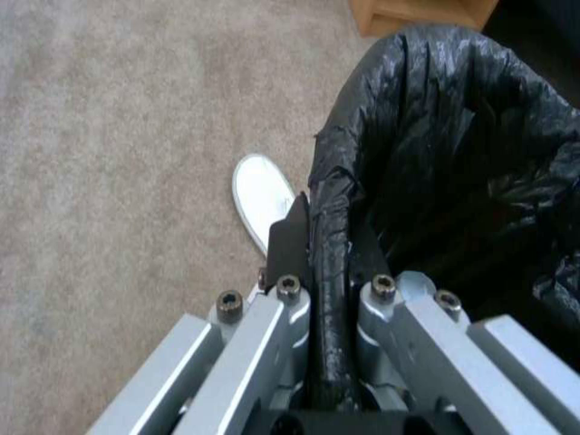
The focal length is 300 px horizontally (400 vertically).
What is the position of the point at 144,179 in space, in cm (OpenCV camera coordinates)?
(-25.9, -4.9, 52.6)

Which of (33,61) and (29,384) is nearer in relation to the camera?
(29,384)

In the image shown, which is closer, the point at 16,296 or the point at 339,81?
the point at 16,296

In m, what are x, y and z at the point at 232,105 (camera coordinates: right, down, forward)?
(-0.127, -0.182, 0.650)

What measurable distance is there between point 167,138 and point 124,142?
7.5 centimetres

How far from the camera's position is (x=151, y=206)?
1.655 ft

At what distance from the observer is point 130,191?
509 millimetres

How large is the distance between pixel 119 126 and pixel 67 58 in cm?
18.8

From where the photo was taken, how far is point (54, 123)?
53.8 centimetres

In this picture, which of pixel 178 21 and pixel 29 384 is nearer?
pixel 29 384

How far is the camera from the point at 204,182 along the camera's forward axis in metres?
0.547

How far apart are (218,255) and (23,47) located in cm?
53.5

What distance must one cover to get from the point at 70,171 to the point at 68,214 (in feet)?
0.218

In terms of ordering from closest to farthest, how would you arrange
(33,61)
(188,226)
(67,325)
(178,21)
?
(67,325)
(188,226)
(33,61)
(178,21)

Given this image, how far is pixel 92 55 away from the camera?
632mm

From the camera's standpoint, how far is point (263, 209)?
52.0cm

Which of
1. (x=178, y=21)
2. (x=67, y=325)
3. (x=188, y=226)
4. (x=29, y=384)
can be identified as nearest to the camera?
(x=29, y=384)

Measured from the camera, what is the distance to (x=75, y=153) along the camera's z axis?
1.705 feet

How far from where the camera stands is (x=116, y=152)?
0.538m

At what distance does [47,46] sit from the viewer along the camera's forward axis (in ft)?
2.023

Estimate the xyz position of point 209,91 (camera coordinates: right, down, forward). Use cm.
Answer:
(-17.9, -20.6, 65.5)

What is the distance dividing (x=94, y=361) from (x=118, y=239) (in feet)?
0.464

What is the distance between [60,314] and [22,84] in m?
0.380
